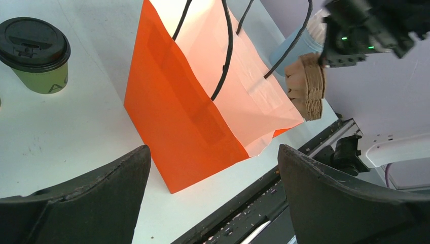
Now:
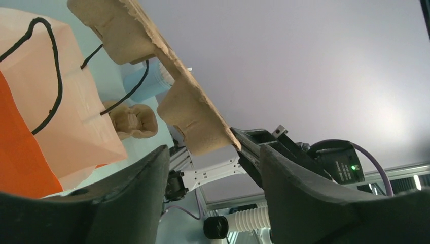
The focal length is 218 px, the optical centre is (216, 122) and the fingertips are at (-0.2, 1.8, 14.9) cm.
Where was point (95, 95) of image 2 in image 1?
[255, 58]
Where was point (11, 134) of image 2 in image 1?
[196, 105]
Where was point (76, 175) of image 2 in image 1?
[257, 142]
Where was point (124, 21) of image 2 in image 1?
out of view
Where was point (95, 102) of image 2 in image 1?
[256, 65]
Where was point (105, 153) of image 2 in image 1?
[278, 120]
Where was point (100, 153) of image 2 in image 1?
[271, 122]
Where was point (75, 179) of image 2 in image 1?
[257, 146]
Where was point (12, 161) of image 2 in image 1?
[201, 132]
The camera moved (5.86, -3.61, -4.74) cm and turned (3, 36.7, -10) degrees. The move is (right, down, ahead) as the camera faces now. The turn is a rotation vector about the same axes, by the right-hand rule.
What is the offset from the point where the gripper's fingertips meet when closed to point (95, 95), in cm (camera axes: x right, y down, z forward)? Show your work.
Match in image 1: (255, 58)
Lens distortion: small
With the camera's turn undone = (255, 58) rotated by (-3, -36.7, 10) degrees = (119, 61)
Shift in y = 61 - 95 = -34 px
Pixels from centre = 61 - 122 = -61 px
Depth = (focal length × move down - pixels from centre × move ahead) / shift = (218 × (-3.61) - (-61) × (-4.74)) / (-34) = (-786.98 - 289.14) / (-34) = -1076.12 / (-34) = 31.7 cm
Right of the camera = (x - centre x) × depth / focal length = (95 - 216) × 31.7 / 218 = -17.6 cm
Down from the camera = (y - centre y) × depth / focal length = (95 - 122) × 31.7 / 218 = -3.9 cm
From the fingertips = (right, down, depth) - fingertips = (-17.6, -3.9, 31.7) - (-0.2, 1.8, 14.9) = (-17.4, -5.7, 16.8) cm
Would the fingertips close on that exact spot? no
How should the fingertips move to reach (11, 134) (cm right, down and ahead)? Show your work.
Match in image 1: (196, 105)
Lens distortion: small
With the camera's turn undone = (196, 105) rotated by (-3, -36.7, 10) degrees = (26, 94)
Shift in y = 94 - 134 = -40 px
Pixels from centre = 94 - 122 = -28 px
Depth = (focal length × move down - pixels from centre × move ahead) / shift = (218 × (-3.61) - (-28) × (-4.74)) / (-40) = (-786.98 - 132.72) / (-40) = -919.7 / (-40) = 23.0 cm
Right of the camera ≈ -21.8 cm
Down from the camera ≈ 1.3 cm
From the fingertips = (right, down, depth) - fingertips = (-21.8, 1.3, 23.0) - (-0.2, 1.8, 14.9) = (-21.6, -0.5, 8.1) cm
Would the fingertips close on that exact spot? no
